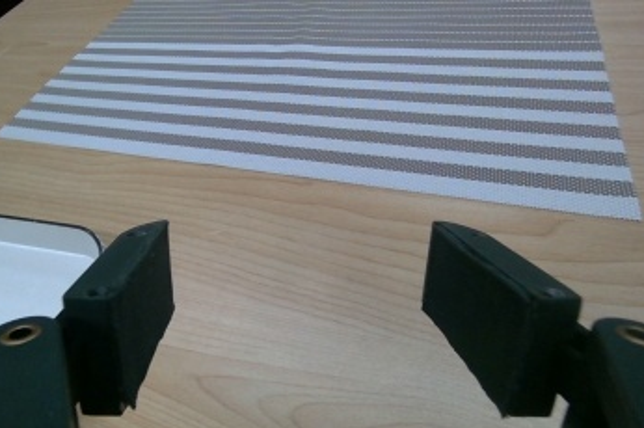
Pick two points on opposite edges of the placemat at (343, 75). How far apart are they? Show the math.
Physical size ≈ 44.6 cm
Edges: (91, 42), (613, 111)
Size in pixels = √((613 − 91)² + (111 − 42)²) = 527 px
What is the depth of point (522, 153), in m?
0.235
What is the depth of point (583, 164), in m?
0.223
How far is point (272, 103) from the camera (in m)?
0.305
